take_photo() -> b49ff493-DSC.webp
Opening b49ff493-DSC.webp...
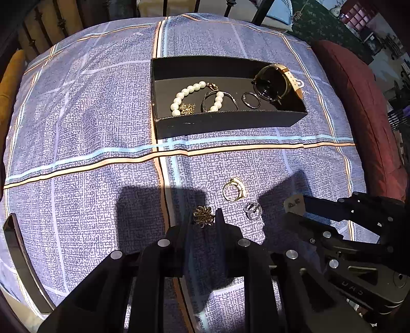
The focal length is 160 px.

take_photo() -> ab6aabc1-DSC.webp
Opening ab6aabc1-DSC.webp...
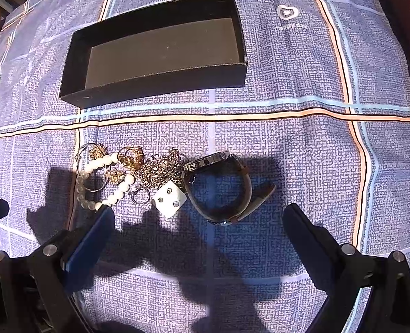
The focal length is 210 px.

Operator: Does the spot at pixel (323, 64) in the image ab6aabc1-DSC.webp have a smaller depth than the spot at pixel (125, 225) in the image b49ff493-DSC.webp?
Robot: no
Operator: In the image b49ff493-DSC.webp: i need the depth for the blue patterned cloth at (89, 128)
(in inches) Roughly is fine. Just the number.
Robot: 6
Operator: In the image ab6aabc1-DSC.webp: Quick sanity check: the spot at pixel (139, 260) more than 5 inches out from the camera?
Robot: yes
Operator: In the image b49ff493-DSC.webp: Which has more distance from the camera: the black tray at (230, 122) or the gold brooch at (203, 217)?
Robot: black tray
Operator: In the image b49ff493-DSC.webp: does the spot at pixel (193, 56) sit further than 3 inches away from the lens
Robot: yes
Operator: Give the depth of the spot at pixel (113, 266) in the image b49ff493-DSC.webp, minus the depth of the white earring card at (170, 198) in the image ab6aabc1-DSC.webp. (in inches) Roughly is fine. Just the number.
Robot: -5
